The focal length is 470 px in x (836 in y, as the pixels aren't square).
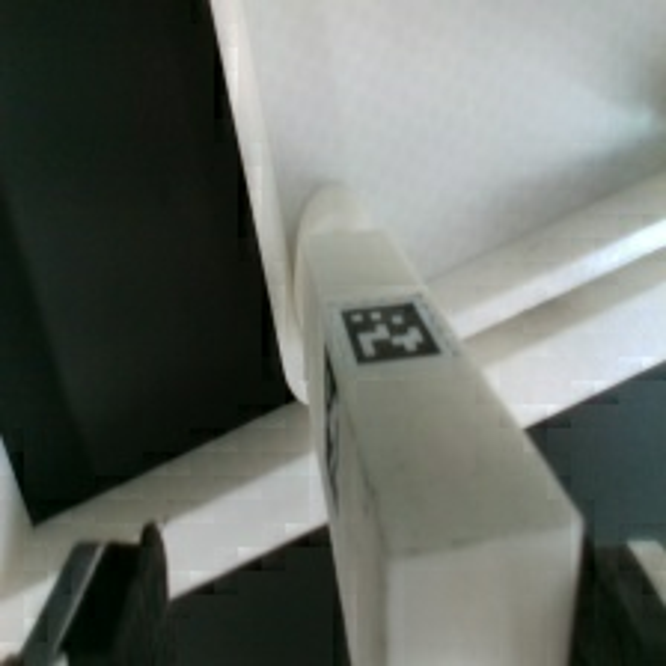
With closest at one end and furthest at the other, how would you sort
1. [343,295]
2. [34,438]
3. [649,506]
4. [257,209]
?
[343,295]
[257,209]
[34,438]
[649,506]

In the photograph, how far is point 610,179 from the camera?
7.98 inches

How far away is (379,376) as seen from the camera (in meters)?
0.101

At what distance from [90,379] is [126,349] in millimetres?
19

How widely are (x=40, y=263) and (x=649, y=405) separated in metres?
0.283

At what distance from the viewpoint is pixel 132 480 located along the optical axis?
8.80 inches

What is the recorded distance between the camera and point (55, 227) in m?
0.196

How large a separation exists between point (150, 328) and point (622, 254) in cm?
19.6

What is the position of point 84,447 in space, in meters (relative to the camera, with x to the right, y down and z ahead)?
(-0.117, 0.031, 0.219)

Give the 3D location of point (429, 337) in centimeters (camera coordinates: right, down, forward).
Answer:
(2.2, 0.1, 11.1)

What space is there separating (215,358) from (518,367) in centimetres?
13.0

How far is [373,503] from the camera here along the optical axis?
0.075 meters

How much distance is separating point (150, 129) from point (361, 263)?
0.325ft

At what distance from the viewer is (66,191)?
0.632ft

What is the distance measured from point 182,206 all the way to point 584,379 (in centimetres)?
17.0

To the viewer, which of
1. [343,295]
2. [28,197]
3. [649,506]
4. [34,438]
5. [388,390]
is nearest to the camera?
[388,390]

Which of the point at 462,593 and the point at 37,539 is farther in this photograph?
the point at 37,539

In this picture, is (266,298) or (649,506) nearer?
(266,298)

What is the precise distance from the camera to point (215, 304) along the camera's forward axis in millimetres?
207

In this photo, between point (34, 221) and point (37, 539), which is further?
point (37, 539)

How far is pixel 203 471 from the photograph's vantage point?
210mm

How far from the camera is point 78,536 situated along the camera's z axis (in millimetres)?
212

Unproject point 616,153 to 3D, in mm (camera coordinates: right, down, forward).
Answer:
(119, -42, 200)
